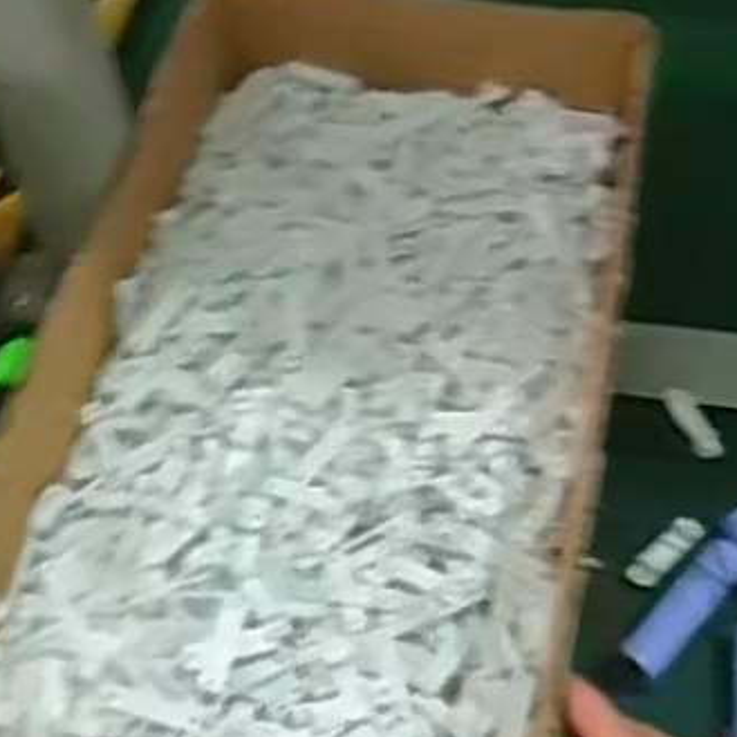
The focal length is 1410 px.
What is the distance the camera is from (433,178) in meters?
0.660

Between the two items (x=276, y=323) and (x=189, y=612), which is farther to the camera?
(x=276, y=323)

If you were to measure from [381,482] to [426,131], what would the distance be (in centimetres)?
19.4

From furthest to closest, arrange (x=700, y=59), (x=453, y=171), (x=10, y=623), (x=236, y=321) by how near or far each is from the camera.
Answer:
1. (x=700, y=59)
2. (x=453, y=171)
3. (x=236, y=321)
4. (x=10, y=623)

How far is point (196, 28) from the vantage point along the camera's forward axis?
0.643 metres

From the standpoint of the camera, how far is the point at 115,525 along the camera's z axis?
21.31 inches

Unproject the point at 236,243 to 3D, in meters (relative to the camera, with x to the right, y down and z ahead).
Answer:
(-0.059, -0.056, 0.630)

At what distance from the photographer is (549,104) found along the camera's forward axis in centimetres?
66.8

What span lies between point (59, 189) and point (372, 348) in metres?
0.143

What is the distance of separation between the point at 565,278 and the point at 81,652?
0.262 metres

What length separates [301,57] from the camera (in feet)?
2.280

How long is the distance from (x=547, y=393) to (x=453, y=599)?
0.308ft

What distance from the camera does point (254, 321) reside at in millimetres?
597

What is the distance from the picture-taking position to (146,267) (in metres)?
0.621

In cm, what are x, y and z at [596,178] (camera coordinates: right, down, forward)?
(10.4, -8.7, 64.4)

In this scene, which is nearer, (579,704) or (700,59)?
(579,704)

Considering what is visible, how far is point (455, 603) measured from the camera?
0.527 metres

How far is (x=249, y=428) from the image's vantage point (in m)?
0.569

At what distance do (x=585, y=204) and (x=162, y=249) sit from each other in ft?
0.626

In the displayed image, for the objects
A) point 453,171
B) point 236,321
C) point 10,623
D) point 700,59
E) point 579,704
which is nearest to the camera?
point 579,704

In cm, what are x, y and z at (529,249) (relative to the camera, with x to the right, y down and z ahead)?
(7.2, -5.3, 62.5)

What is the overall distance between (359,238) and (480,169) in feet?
0.236

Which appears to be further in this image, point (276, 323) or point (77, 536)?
point (276, 323)
